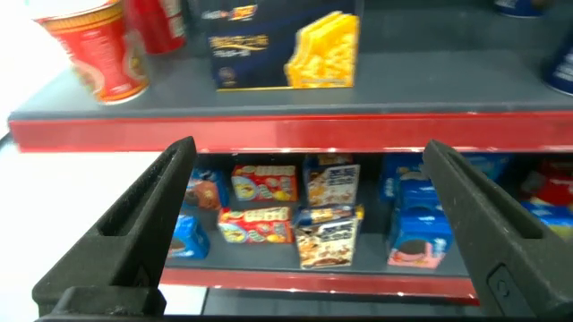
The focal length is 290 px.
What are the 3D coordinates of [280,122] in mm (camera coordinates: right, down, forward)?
(-5, -47, 324)

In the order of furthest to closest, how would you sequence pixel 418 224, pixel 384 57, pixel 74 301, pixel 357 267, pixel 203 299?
pixel 203 299 > pixel 357 267 > pixel 418 224 > pixel 384 57 > pixel 74 301

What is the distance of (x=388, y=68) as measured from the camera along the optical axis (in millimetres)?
363

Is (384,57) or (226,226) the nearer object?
(384,57)

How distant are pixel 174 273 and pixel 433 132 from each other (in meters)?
0.613

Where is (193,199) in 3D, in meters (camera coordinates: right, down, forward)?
(-0.235, 0.086, 0.744)

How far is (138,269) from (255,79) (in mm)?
300

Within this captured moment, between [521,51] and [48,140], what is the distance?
0.644 meters

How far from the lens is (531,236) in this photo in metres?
0.079

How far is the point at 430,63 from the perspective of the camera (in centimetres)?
36.2

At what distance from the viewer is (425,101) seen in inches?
12.14

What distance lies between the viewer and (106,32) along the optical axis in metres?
0.325

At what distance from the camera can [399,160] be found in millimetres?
653

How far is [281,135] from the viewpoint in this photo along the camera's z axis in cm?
33.0

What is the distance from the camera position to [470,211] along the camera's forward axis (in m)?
0.093

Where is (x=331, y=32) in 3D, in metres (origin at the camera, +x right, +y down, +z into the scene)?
(0.048, -0.138, 0.300)

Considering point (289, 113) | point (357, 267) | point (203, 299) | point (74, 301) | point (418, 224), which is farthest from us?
point (203, 299)

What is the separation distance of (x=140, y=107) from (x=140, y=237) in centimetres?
33.4

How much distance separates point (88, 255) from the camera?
7.2 centimetres

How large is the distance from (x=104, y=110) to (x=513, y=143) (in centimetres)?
48.4

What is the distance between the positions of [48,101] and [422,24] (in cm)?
56.1

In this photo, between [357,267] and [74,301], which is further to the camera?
[357,267]

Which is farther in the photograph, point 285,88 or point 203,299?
point 203,299
